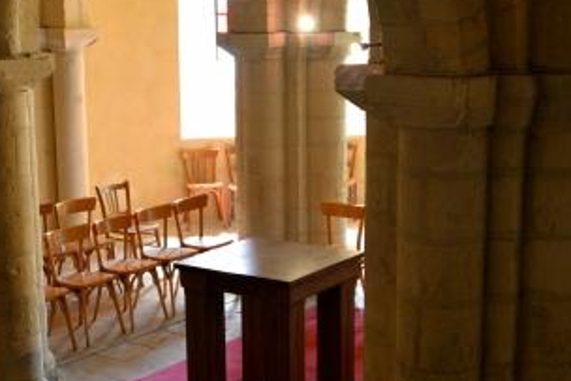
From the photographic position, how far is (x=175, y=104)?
48.8ft

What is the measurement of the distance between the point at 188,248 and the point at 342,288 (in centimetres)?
311

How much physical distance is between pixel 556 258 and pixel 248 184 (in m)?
6.10

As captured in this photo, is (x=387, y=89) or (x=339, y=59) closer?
(x=387, y=89)

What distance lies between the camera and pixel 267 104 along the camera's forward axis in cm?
1066

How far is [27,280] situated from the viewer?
7769mm

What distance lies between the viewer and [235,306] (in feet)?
34.2

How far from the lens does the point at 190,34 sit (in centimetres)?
1511

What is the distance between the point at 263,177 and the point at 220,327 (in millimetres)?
3308

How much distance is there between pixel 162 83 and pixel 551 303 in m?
10.3

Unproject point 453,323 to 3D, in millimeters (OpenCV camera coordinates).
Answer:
(727, 577, 4878)

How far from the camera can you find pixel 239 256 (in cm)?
779

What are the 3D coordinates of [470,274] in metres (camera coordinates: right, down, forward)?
(0.80, 0.36, 4.86)

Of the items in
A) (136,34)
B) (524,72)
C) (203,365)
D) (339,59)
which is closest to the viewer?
(524,72)

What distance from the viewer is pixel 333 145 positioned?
1100 cm

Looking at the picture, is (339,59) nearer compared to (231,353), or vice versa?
(231,353)

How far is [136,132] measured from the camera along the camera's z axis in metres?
14.5

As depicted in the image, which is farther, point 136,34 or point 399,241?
point 136,34

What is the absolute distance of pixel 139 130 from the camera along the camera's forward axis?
14555 millimetres

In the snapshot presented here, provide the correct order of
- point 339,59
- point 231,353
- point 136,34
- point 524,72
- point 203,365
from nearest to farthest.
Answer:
point 524,72
point 203,365
point 231,353
point 339,59
point 136,34

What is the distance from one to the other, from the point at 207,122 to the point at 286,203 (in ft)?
15.5

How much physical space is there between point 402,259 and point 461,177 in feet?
1.49

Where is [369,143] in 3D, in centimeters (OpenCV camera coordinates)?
(39, -22, 533)
